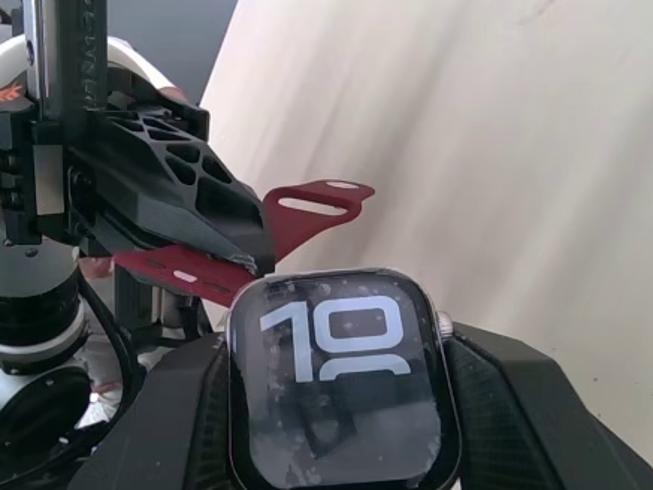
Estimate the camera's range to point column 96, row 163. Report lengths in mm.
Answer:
It's roughly 138 millimetres from the lens.
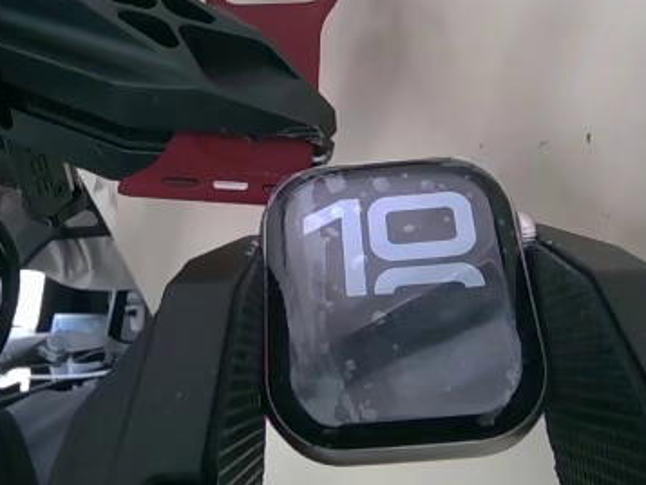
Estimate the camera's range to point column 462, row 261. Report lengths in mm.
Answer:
It's roughly 89 millimetres from the lens.
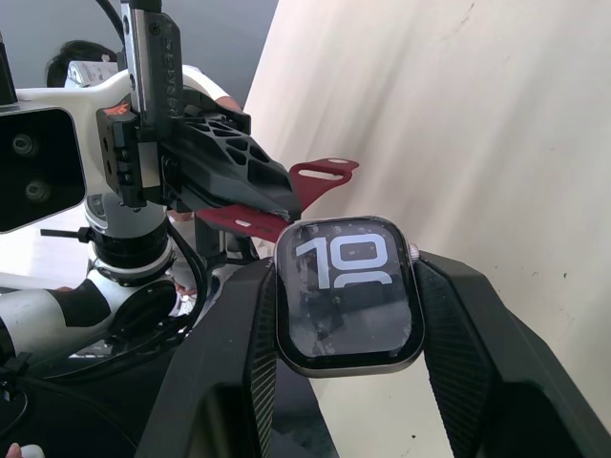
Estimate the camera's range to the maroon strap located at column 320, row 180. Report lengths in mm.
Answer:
It's roughly 154 millimetres from the lens.
